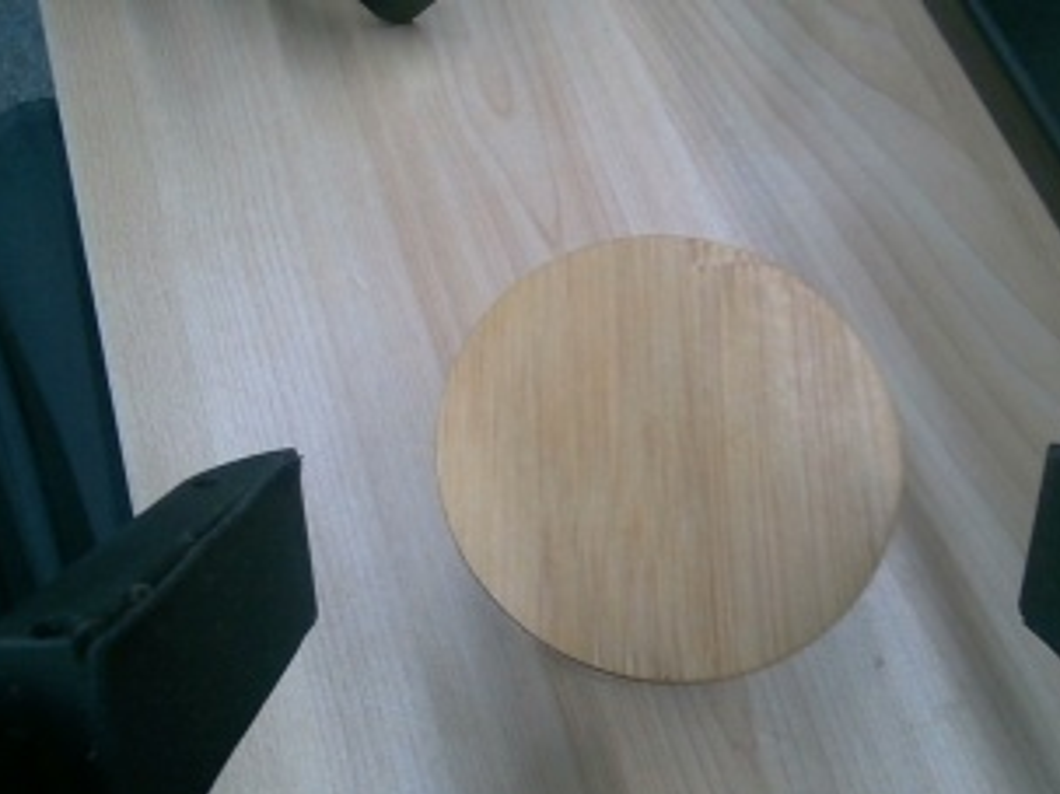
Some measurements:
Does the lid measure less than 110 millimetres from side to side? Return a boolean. true
